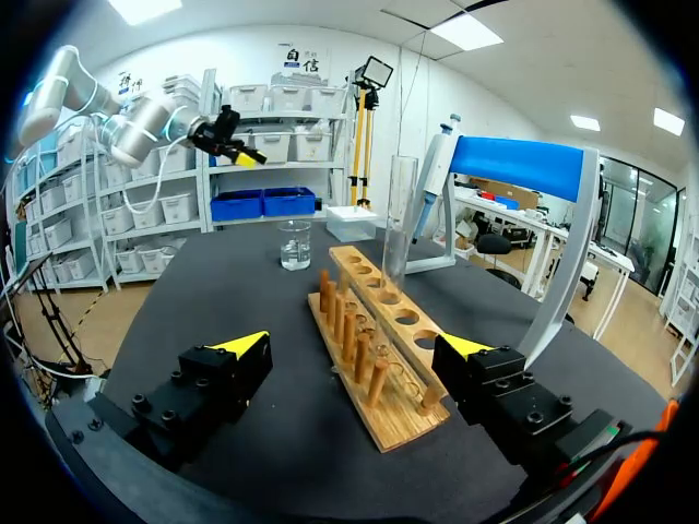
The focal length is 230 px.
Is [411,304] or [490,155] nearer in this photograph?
[411,304]

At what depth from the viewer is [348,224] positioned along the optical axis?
0.58m

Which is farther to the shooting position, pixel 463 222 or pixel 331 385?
pixel 463 222

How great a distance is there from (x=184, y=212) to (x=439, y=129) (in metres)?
3.08

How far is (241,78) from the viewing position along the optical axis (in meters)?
1.56

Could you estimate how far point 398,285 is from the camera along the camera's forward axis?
20.5cm

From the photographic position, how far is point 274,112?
142.3 cm

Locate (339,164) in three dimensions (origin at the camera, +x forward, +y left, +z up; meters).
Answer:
(1.778, 0.125, 0.741)

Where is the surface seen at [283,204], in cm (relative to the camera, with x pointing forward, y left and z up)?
(168.8, 54.6, 38.8)

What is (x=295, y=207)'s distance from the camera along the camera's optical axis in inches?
68.27

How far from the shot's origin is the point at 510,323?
28.9cm

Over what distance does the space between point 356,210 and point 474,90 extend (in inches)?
143.14

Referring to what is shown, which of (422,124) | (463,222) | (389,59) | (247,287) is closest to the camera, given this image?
(247,287)

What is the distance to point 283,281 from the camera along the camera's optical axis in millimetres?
394

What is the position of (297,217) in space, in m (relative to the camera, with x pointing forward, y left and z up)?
(1.779, 0.451, 0.296)

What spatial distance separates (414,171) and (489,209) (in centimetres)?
186.3

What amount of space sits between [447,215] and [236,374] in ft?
1.50

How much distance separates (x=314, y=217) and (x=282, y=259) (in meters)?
1.53

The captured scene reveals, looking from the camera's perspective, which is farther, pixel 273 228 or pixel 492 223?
pixel 492 223

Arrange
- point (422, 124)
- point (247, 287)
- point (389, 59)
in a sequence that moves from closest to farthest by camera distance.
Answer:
1. point (247, 287)
2. point (389, 59)
3. point (422, 124)

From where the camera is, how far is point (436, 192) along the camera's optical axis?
1.107 ft

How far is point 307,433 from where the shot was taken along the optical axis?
15.0 cm

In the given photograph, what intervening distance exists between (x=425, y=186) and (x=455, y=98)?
3334 mm
